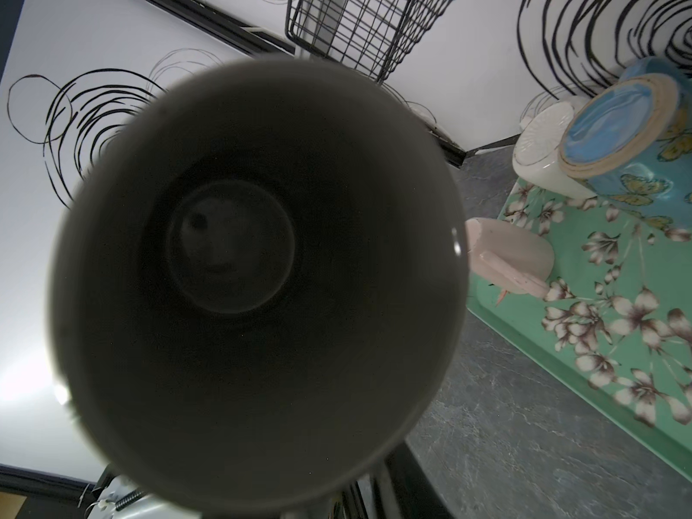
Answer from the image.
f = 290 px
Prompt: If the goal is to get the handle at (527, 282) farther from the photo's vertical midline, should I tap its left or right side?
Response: Left.

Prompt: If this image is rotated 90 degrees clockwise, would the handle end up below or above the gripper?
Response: Below.

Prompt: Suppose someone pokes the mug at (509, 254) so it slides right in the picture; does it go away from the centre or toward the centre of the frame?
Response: Away from the centre.

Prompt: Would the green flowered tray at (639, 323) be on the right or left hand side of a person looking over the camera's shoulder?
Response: Right.

